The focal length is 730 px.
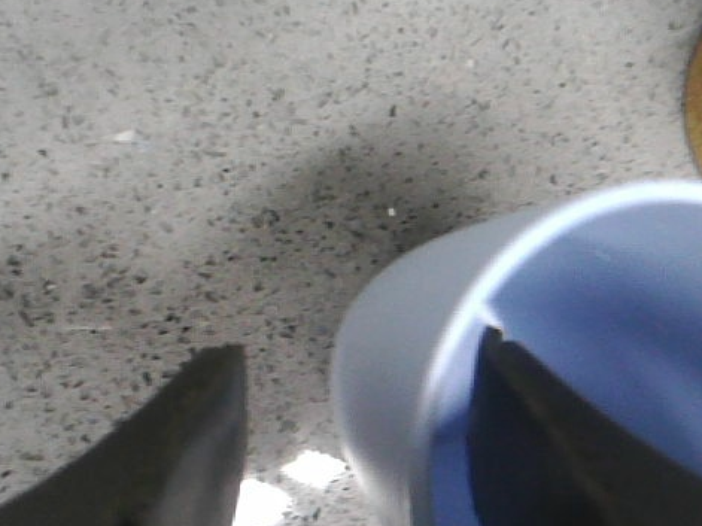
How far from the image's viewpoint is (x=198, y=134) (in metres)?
0.192

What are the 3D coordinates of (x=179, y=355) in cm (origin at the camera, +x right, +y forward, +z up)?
(-4.3, 18.8, -2.3)

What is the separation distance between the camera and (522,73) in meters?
0.216

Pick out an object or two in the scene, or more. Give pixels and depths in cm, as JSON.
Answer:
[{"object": "cup", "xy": [395, 374], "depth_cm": 11.8}]

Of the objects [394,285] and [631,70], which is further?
[631,70]

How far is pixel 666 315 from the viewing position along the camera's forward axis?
0.467ft

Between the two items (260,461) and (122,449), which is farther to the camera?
(260,461)

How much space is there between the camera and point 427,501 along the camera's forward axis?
0.095 metres

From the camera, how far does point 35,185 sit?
181mm

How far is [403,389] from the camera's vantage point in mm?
109

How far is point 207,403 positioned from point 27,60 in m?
0.125

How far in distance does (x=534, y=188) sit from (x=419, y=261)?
0.230 ft

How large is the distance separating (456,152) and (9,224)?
12.0 centimetres

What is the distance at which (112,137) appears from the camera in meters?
0.186

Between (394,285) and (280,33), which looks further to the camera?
(280,33)

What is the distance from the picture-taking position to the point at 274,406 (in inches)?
7.60

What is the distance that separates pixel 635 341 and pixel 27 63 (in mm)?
158

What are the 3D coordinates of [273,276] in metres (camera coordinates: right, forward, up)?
(-0.021, 0.195, -0.004)
